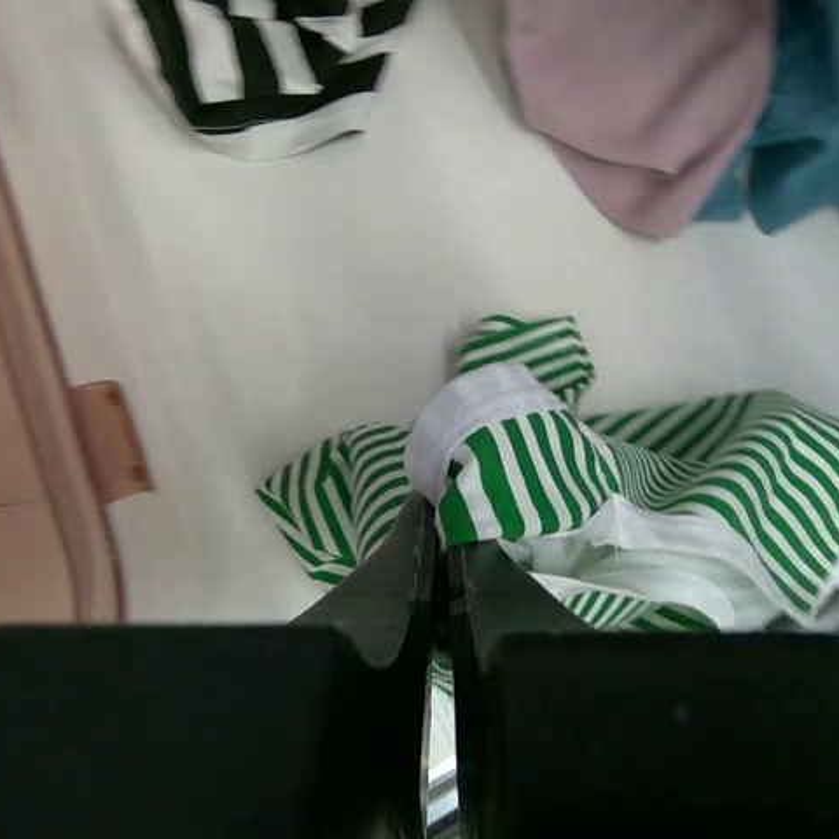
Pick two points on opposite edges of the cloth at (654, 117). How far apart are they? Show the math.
Physical span ≈ 12.3 cm
Opposite edges: (525, 117), (757, 117)
Span in pixels = 757 - 525 = 232 px
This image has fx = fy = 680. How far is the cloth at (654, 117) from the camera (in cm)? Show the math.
Distance from the camera = focal length × physical span / span in pixels = 680 × 12.3 / 232 = 36.1 cm
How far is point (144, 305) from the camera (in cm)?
32.2
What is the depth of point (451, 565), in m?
0.105
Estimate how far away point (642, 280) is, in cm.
39.2
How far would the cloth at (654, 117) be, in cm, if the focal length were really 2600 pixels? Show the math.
Distance from the camera = focal length × physical span / span in pixels = 2600 × 12.3 / 232 = 137.8 cm
